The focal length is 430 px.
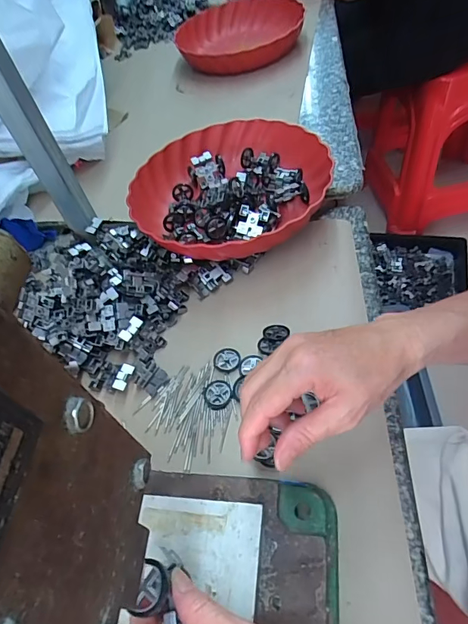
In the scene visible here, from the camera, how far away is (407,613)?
0.990 feet

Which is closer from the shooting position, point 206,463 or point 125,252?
point 206,463

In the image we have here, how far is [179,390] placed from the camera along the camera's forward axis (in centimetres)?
42.7

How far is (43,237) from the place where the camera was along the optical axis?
597 millimetres

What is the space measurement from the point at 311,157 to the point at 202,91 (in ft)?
1.172

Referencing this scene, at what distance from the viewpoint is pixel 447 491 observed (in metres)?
0.465

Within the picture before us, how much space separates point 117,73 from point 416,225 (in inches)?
38.01

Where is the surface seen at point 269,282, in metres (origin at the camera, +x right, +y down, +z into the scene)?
(0.040, -0.033, 0.481)

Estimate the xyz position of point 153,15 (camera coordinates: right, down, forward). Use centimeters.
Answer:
(-17.7, -65.2, 93.9)

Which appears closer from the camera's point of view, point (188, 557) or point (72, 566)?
point (72, 566)

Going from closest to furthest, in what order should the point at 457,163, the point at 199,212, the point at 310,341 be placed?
the point at 310,341 < the point at 199,212 < the point at 457,163

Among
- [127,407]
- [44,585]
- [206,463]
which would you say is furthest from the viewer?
[127,407]

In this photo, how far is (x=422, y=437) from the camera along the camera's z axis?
1.797ft

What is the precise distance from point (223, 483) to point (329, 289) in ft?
0.792

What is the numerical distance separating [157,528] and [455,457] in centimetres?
34.9

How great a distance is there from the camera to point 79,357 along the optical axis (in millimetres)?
461

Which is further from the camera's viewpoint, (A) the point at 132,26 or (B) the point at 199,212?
(A) the point at 132,26

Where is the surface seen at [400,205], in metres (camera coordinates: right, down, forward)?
(0.521, -0.332, 1.333)

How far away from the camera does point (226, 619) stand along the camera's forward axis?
234mm

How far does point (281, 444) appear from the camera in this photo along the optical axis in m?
0.277

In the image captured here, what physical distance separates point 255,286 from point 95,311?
0.176m

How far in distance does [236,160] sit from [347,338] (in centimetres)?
40.2

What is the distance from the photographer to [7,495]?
0.340 feet
